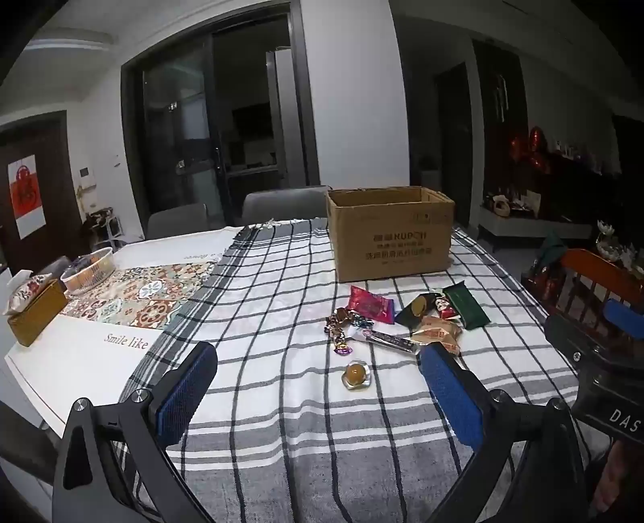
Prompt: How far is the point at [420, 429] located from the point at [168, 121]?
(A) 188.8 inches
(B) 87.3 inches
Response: B

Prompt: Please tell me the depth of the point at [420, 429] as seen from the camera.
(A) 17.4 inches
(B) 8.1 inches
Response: B

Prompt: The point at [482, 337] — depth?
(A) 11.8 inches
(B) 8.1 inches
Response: A

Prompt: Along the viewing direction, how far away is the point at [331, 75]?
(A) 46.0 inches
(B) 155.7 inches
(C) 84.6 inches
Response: A

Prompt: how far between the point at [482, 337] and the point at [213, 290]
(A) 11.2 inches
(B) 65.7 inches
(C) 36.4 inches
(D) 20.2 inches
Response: D

